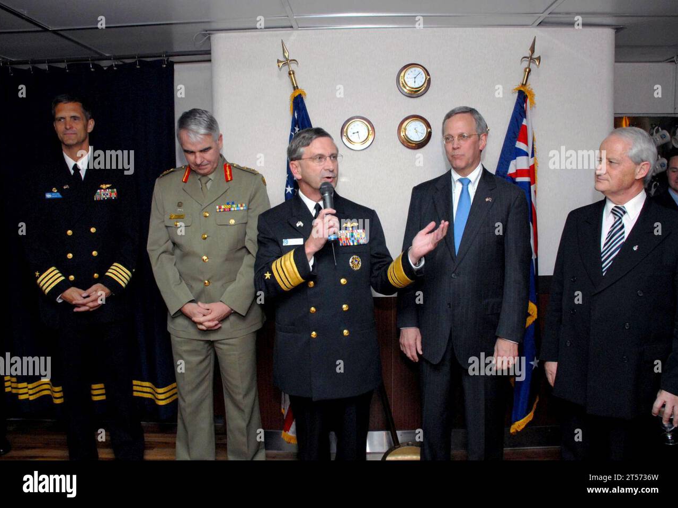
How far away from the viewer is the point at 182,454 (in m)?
2.67

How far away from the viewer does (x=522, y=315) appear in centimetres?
213

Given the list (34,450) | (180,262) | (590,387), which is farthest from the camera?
(34,450)

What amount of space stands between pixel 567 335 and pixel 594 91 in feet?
6.19

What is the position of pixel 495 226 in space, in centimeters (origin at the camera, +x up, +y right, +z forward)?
(12, 70, 219)

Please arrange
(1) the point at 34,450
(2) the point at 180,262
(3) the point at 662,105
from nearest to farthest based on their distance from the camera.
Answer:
(2) the point at 180,262, (1) the point at 34,450, (3) the point at 662,105

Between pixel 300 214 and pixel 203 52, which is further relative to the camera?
pixel 203 52

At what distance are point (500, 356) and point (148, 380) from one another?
2.53 m

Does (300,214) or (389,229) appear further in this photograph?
(389,229)

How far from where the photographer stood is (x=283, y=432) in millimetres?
3042

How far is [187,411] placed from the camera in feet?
8.58

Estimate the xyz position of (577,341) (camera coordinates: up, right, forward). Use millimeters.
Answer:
(-375, 1022, 2095)

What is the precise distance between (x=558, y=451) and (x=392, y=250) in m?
1.68

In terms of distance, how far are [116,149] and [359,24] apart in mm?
1893

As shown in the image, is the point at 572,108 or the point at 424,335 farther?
the point at 572,108

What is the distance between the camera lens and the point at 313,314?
2108 mm

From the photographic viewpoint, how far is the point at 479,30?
313cm

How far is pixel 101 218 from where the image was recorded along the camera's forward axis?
2705 millimetres

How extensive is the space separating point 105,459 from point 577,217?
2968 mm

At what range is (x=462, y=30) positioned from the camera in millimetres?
3132

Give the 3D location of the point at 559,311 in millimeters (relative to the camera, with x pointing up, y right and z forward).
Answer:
(-262, 995, 2206)

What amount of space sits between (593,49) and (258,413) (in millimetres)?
3075
